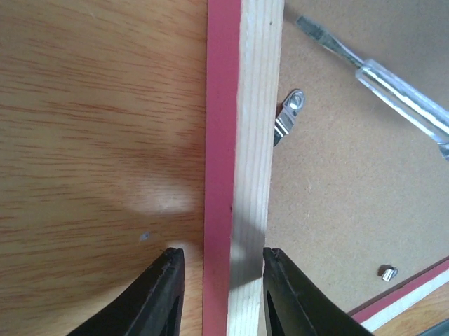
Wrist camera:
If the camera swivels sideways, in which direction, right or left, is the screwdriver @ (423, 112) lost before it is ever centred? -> Left
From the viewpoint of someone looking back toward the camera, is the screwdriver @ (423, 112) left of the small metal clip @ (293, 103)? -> Yes
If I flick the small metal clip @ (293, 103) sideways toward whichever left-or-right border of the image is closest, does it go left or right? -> Right
